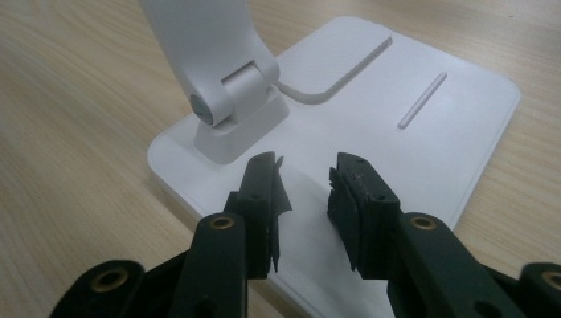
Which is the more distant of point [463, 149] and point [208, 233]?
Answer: point [463, 149]
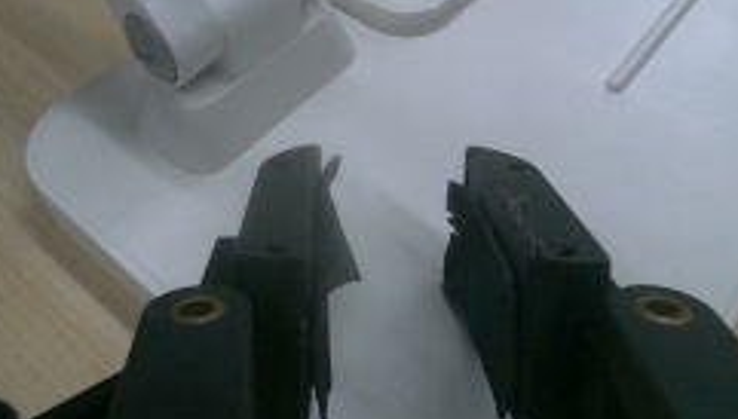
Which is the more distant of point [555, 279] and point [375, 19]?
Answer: point [375, 19]
